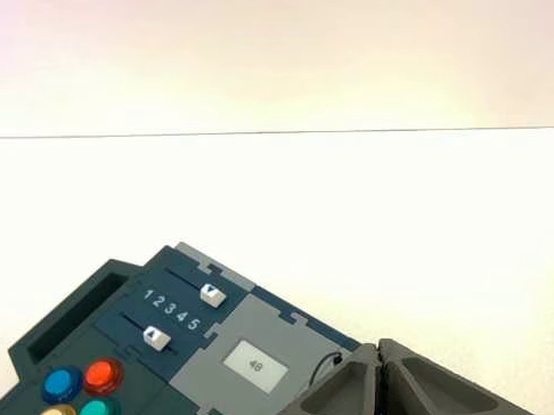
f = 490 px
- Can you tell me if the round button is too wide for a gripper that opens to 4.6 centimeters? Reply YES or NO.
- NO
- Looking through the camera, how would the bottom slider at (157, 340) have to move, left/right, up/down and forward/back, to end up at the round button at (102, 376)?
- 4.0 centimeters to the left / 2.8 centimeters down / 1.1 centimeters back
